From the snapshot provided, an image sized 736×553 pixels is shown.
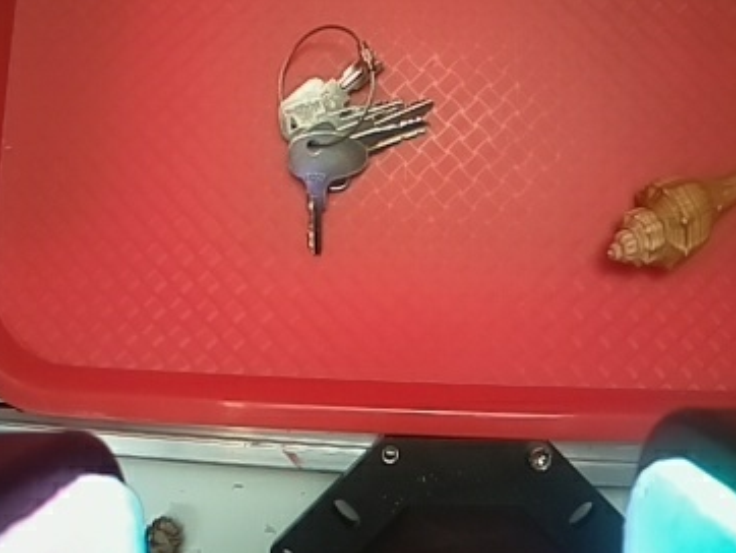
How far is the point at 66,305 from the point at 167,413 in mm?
67

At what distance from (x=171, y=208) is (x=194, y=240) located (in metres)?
0.02

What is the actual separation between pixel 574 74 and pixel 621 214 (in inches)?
2.52

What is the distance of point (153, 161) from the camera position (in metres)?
0.29

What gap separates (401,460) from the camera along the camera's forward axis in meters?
0.27

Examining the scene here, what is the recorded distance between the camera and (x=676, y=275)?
0.28m

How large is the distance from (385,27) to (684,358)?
0.19 meters

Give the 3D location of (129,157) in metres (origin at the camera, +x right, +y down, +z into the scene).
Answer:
(-0.105, -0.052, 0.289)

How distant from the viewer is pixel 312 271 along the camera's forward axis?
11.28 inches

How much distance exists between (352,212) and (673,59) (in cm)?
15.6

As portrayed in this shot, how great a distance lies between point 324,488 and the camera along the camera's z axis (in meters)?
0.29

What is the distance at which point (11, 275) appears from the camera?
0.29 meters

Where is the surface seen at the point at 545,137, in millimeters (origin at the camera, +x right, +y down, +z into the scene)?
(77, -60, 285)

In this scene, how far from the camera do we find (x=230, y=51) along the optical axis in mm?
289

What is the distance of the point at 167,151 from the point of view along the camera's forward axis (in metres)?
0.29

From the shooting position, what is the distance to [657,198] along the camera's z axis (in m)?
0.27

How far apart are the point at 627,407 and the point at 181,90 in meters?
0.23

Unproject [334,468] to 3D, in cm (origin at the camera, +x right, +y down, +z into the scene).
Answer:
(-1.4, 8.1, 28.8)
